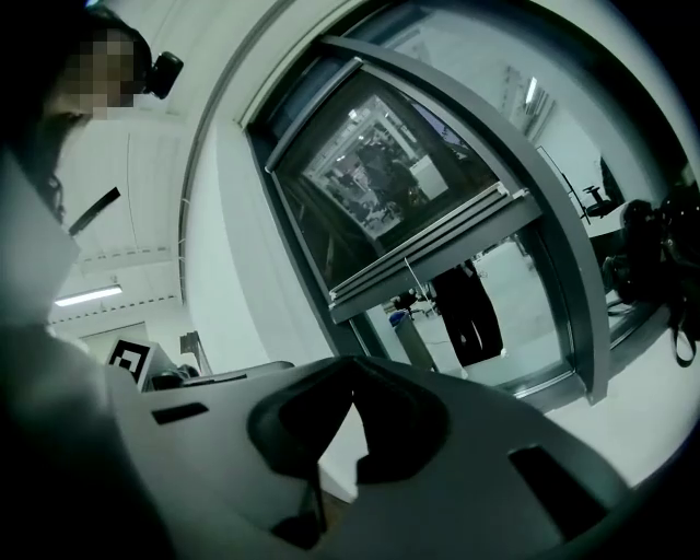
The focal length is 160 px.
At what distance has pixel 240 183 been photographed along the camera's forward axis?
63.2cm

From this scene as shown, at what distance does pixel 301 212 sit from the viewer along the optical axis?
678mm

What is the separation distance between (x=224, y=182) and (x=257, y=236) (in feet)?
1.05

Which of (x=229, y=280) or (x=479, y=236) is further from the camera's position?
(x=229, y=280)

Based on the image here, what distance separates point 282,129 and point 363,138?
3.041 ft

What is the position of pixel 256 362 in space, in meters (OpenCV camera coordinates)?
(-0.314, 0.291, 0.470)

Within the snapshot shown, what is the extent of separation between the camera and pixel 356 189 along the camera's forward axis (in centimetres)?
53.1

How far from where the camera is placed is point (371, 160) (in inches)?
18.85

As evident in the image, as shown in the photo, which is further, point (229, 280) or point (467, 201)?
point (229, 280)

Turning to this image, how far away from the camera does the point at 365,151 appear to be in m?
0.48

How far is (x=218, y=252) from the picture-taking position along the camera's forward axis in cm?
55.7

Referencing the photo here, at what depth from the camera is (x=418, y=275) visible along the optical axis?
0.43 m

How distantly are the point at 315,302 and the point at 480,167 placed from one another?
0.67 metres

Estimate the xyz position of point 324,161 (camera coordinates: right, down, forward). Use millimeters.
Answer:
(-106, -457, 582)

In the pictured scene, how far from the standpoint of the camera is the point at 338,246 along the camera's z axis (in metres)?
0.60

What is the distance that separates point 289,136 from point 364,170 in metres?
0.46

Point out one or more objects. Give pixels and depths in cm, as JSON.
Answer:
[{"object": "screen", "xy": [384, 175], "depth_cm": 46.7}]

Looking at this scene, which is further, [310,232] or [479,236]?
[310,232]
